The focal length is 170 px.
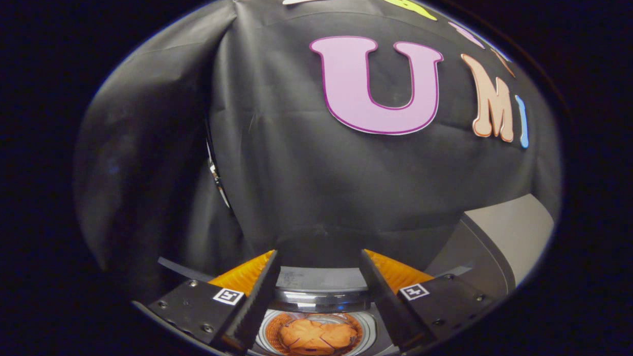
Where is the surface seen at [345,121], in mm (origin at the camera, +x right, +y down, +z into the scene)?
(49, -110, 269)

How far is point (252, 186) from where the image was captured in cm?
32.6

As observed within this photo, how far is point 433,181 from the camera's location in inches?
11.24

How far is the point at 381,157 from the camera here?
286mm

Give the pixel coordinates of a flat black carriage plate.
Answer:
(195, 306)

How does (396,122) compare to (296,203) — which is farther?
(296,203)

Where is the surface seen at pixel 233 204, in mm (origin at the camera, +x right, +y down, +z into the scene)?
(-174, 61, 317)

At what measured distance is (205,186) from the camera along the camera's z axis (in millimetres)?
286

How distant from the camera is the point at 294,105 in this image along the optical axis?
10.58 inches

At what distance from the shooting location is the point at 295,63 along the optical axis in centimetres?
22.8

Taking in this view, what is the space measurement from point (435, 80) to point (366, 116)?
174mm

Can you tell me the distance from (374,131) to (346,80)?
11.4cm

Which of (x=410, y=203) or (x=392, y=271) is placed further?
(x=410, y=203)

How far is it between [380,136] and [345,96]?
99 millimetres

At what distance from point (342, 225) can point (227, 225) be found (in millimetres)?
256

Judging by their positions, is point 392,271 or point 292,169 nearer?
point 392,271

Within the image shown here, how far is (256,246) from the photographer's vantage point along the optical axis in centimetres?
35.0

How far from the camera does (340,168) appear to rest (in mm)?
305
